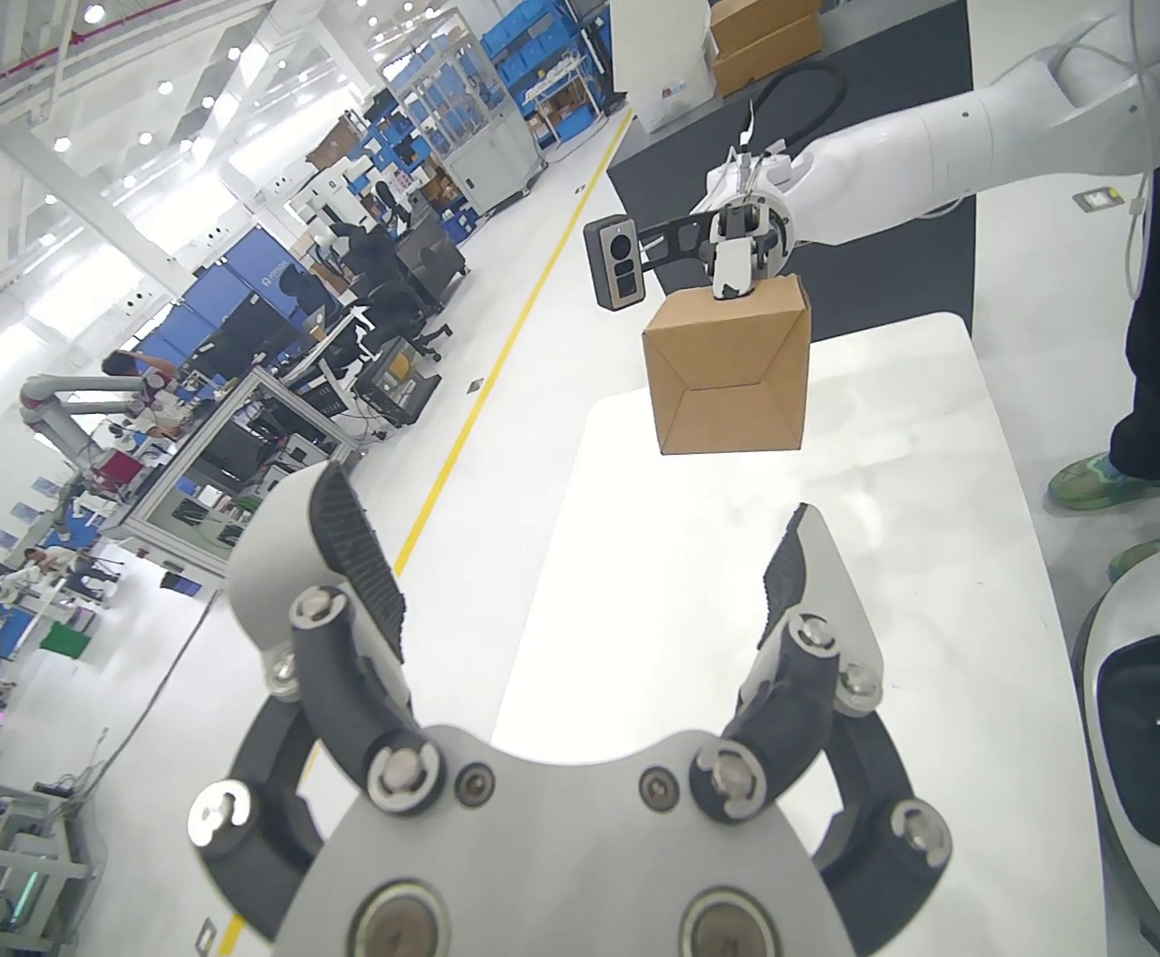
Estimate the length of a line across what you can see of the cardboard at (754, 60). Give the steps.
Physical span ≈ 21.3 cm
Edges: (715, 78), (820, 31)
Apparent span = √((820 − 715)² + (78 − 31)²) = 115 px
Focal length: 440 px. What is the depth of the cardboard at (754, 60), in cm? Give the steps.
Distance = focal length × physical span ÷ apparent span = 440 × 21.3 ÷ 115 = 81.5 cm
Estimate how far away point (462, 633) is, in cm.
164.9
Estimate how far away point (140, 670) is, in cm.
335.1
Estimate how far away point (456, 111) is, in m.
5.13
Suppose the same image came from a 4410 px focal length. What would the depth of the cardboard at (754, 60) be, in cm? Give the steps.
Distance = focal length × physical span ÷ apparent span = 4410 × 21.3 ÷ 115 = 816.8 cm
